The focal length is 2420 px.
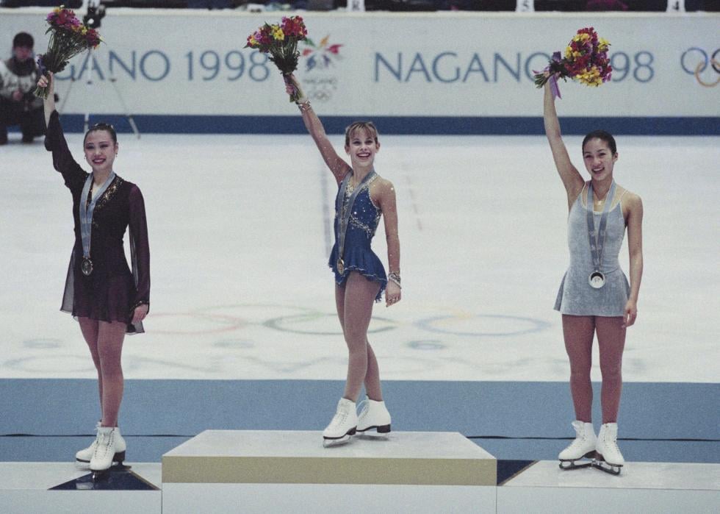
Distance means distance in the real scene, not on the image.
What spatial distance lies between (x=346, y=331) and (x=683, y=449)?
67.1 inches

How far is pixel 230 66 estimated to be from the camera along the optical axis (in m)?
35.1

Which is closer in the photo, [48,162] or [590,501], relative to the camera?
[590,501]

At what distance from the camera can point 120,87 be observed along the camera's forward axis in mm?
34937

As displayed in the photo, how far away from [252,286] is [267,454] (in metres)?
8.07

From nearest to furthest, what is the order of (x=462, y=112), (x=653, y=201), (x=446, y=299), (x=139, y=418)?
(x=139, y=418) < (x=446, y=299) < (x=653, y=201) < (x=462, y=112)

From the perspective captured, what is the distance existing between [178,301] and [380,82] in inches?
821

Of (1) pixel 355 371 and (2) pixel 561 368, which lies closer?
(1) pixel 355 371

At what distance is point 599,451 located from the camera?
26.2ft

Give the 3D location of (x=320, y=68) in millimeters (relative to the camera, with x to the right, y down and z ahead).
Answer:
(-567, -2725, 34969)

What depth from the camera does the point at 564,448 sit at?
9305 mm

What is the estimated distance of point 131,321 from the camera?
7980mm

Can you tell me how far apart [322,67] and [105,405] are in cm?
2717

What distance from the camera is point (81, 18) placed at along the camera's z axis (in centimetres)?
3400

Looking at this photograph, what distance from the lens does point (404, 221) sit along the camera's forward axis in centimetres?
2130

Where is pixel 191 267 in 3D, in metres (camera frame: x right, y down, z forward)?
(-1.18, 0.07, 16.95)

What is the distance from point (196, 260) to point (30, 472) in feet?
31.4

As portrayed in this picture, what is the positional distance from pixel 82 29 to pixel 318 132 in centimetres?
88

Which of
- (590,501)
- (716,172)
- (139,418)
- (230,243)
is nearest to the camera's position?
(590,501)

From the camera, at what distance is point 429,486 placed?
7.66m

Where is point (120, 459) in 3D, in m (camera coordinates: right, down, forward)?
(-0.81, 0.68, 8.18)

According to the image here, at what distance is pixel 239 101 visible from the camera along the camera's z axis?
3544 centimetres

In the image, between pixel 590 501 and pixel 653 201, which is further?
pixel 653 201
